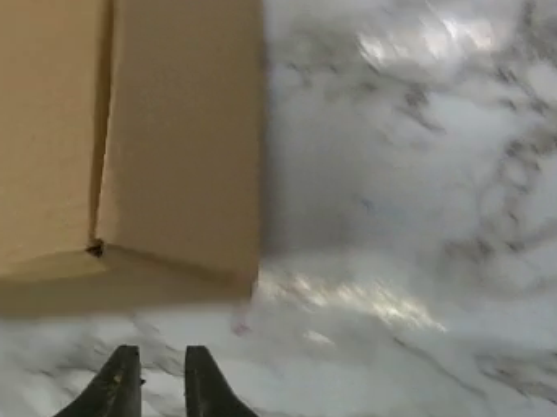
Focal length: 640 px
<question>Give me the range from the camera to the surface at (442, 99). Measure in centimetres.</question>
<answer>19 centimetres</answer>
<question>Work out how far the surface at (158, 356) is from the camera's viewpoint. Measure in centimetres.</question>
<answer>25 centimetres</answer>
<question>What's the straight distance from the surface at (99, 120) over to the surface at (487, 326)? Measure in centimetres.</question>
<answer>12 centimetres</answer>
<question>What's the depth of the surface at (179, 203) in this frame? Measure in centimetres.</question>
<answer>16 centimetres</answer>
<question>Which is nearer to us in this shot, the surface at (487, 326) or the surface at (99, 120)?</question>
<answer>the surface at (99, 120)</answer>
<question>Could you tell me how far apart the surface at (132, 299) and the surface at (158, 356) really are? Measure in centimetres.</question>
<answer>5 centimetres</answer>
